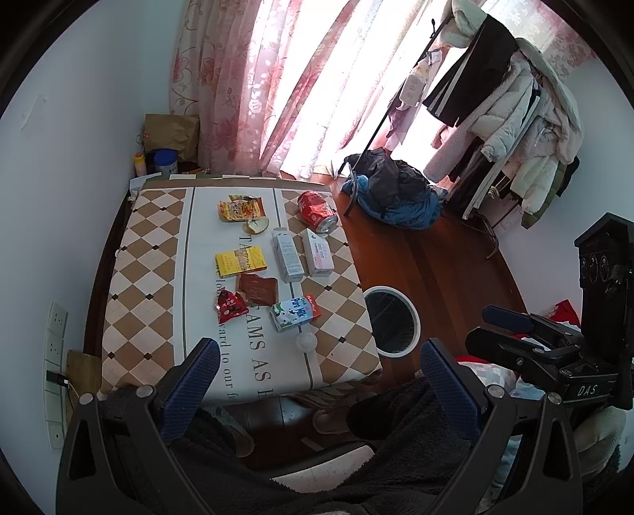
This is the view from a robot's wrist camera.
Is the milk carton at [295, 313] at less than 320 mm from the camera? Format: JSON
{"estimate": false}
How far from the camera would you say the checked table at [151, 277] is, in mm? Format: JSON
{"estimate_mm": 417}
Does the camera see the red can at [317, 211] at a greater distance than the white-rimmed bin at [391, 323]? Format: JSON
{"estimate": false}
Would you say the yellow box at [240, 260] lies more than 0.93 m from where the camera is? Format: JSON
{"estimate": false}
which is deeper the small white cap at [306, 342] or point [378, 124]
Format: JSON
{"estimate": "point [378, 124]"}
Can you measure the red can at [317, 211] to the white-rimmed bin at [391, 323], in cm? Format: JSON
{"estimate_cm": 55.2}
